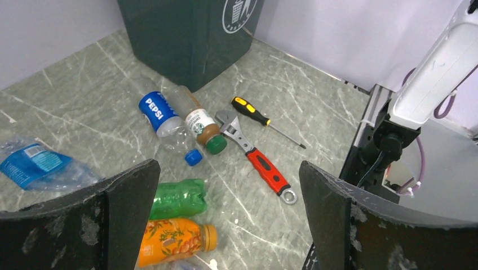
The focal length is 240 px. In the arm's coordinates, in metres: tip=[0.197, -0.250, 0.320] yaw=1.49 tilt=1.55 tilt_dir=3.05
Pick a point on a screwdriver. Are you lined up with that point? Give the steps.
Screwdriver: at (241, 104)
Where the gripper would land if it went straight down: (207, 263)
Error right in the image ≈ 0.049 m
Error up in the image ≈ 0.324 m
Image right, in the arm's axes = (cos(yaw), sin(yaw)) = (cos(1.49), sin(1.49)) = (0.081, 0.997)
Image up, in the arm's axes = (-sin(yaw), cos(yaw)) = (-0.997, 0.081)
Move = error right × image right + error up × image up = 0.049 × (0.081, 0.997) + 0.324 × (-0.997, 0.081) = (-0.319, 0.075) m
Target = tip + move = (0.197, -0.250) + (-0.319, 0.075) = (-0.122, -0.175) m
Distance to move = √((-0.319)² + 0.075²) = 0.328 m
Lined up (within 0.02 m)? 0.328 ≥ 0.02, so no
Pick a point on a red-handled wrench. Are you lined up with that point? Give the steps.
Red-handled wrench: at (226, 116)
Where the gripper would land if it went straight down: (207, 263)
Error right in the image ≈ 0.017 m
Error up in the image ≈ 0.294 m
Image right, in the arm's axes = (cos(yaw), sin(yaw)) = (cos(1.49), sin(1.49)) = (0.081, 0.997)
Image up, in the arm's axes = (-sin(yaw), cos(yaw)) = (-0.997, 0.081)
Move = error right × image right + error up × image up = 0.017 × (0.081, 0.997) + 0.294 × (-0.997, 0.081) = (-0.292, 0.041) m
Target = tip + move = (0.197, -0.250) + (-0.292, 0.041) = (-0.095, -0.209) m
Distance to move = √((-0.292)² + 0.041²) = 0.295 m
Lined up (within 0.02 m)? 0.295 ≥ 0.02, so no
